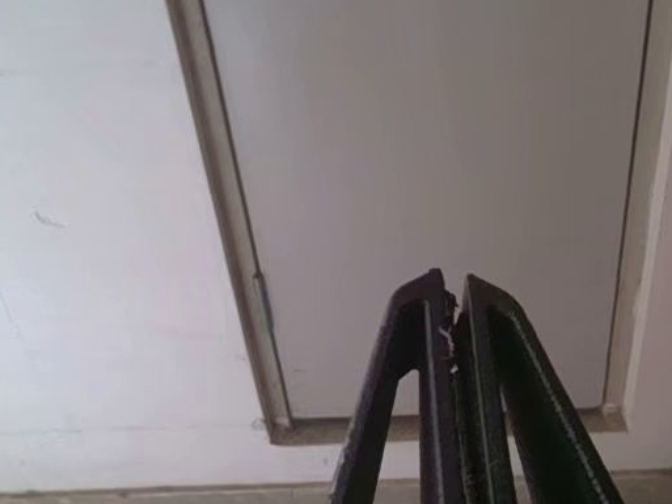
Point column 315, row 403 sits 1.38 m from the camera.
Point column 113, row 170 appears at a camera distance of 1.12 m.
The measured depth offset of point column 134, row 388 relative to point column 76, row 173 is 0.22 m.
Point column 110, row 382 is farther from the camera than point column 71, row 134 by 0.25 m.
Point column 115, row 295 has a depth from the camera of 1.24 m.
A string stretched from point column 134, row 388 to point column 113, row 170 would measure 0.39 m.
